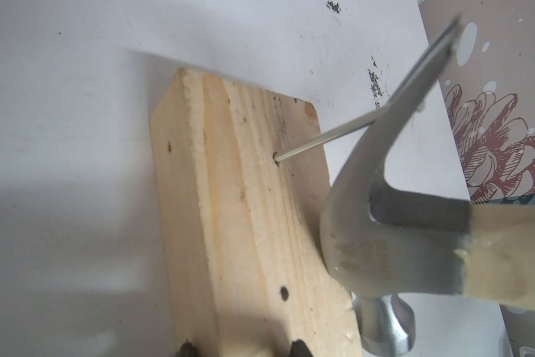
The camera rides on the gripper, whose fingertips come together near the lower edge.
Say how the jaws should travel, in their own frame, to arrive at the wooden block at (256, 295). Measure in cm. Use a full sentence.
The end effector reaches the wooden block at (256, 295) with its fingertips after moving 0.5 centimeters to the right, 2.2 centimeters up and 0.6 centimeters forward.
